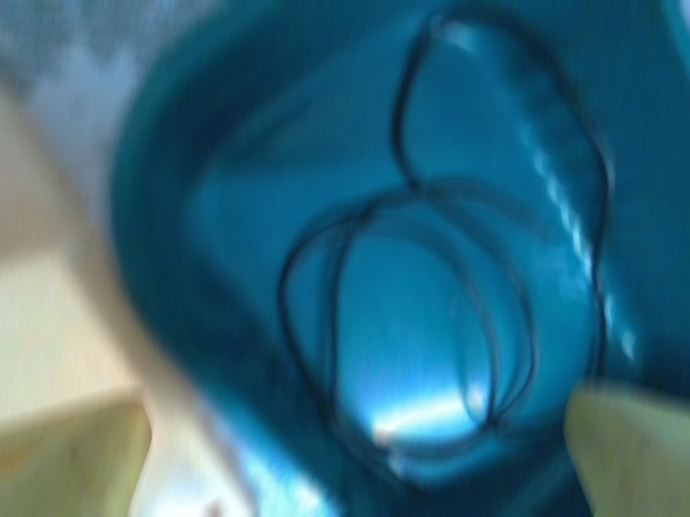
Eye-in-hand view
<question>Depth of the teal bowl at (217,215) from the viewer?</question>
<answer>150 millimetres</answer>
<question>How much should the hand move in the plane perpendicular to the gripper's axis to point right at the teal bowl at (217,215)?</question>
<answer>49 millimetres to the left, 20 millimetres up</answer>
